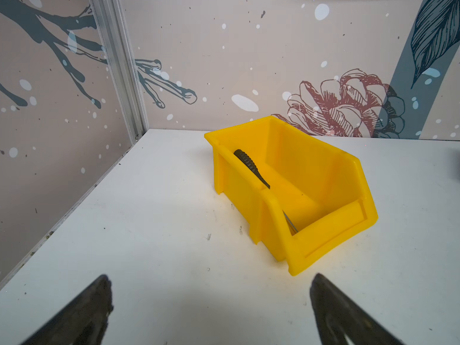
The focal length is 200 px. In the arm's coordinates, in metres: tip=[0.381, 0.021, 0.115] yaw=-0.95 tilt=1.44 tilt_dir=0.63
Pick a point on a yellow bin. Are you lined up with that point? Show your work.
Yellow bin: pixel (315, 178)
Going straight down, the gripper lands: below the picture
Offset right in the picture ~ 0.140 m
Offset up in the picture ~ 0.159 m
Picture right, in the arm's axes = (cos(yaw), sin(yaw)) = (cos(-0.95), sin(-0.95)) = (0.582, -0.813)
Picture up, in the arm's axes = (-sin(yaw), cos(yaw)) = (0.813, 0.582)
Move = offset right * picture right + offset up * picture up = 0.140 * (0.582, -0.813) + 0.159 * (0.813, 0.582) = (0.211, -0.021) m
Target = tip + move = (0.381, 0.021) + (0.211, -0.021) = (0.592, 0.000) m
Distance to move = sqrt(0.211**2 + (-0.021)**2) = 0.212 m
Lined up (within 0.02 m)? 0.212 >= 0.02, so no
